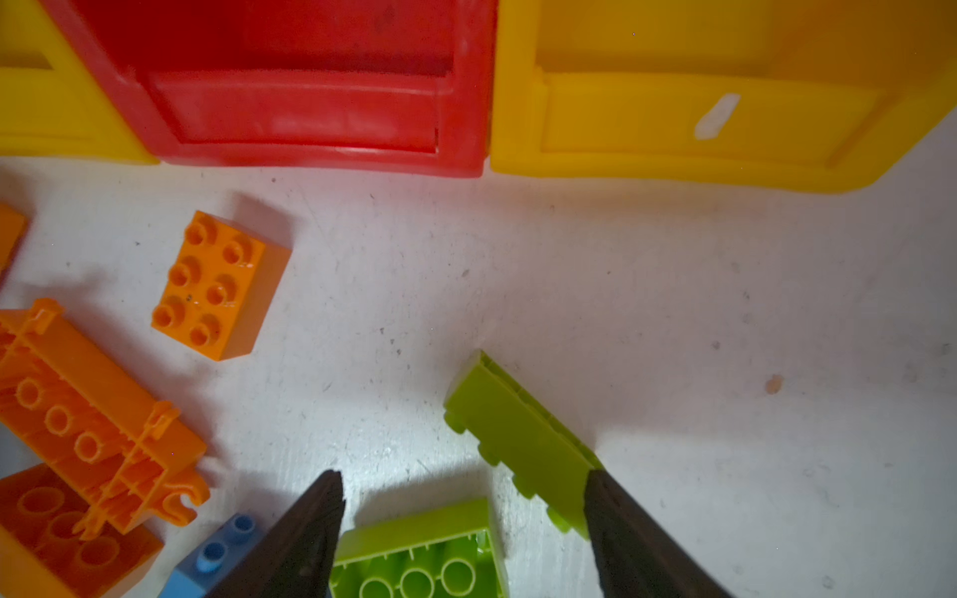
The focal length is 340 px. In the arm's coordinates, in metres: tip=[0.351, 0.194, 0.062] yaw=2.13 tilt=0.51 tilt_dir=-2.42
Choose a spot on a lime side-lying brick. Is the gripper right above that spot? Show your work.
Lime side-lying brick: at (517, 445)
Going straight down, the gripper lands at: (467, 426)
Offset right in the image ≈ 0.019 m
Offset up in the image ≈ 0.004 m
Image right, in the arm's axes = (cos(yaw), sin(yaw)) = (cos(2.13), sin(2.13)) = (-0.531, 0.848)
Image up, in the arm's axes = (-sin(yaw), cos(yaw)) = (-0.848, -0.531)
Move = offset right * image right + offset up * image up = 0.019 * (-0.531, 0.848) + 0.004 * (-0.848, -0.531) = (-0.013, 0.014) m
Goal = tip + move = (0.351, 0.194) + (-0.013, 0.014) = (0.338, 0.208) m
Distance to move = sqrt((-0.013)^2 + 0.014^2) = 0.019 m
Lined up (within 0.02 m)? 0.019 < 0.02, so yes
